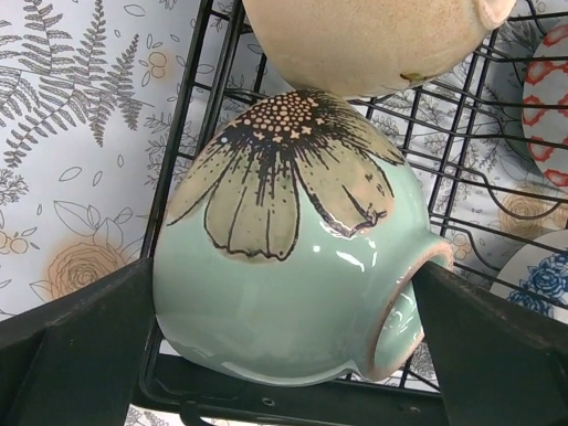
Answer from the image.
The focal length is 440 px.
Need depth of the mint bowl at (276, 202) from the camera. 118 millimeters
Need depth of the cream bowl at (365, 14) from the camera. 127 millimeters
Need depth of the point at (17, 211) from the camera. 224 millimeters
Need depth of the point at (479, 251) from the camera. 288 millimeters
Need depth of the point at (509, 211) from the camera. 289 millimeters
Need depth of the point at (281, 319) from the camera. 119 millimeters
